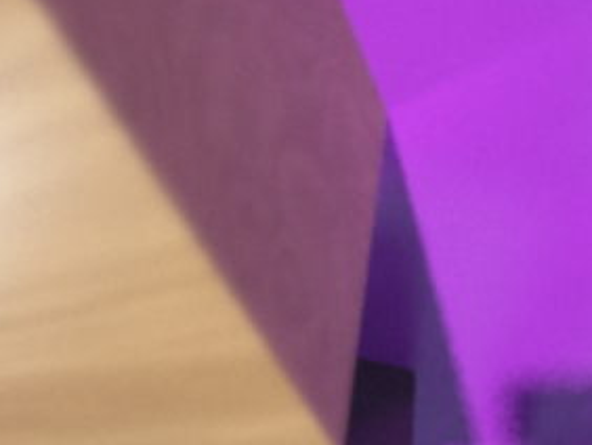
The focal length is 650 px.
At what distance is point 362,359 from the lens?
0.128m

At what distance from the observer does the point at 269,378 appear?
47 millimetres

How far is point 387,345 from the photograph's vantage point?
12.6 centimetres

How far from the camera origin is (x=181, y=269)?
4.2cm
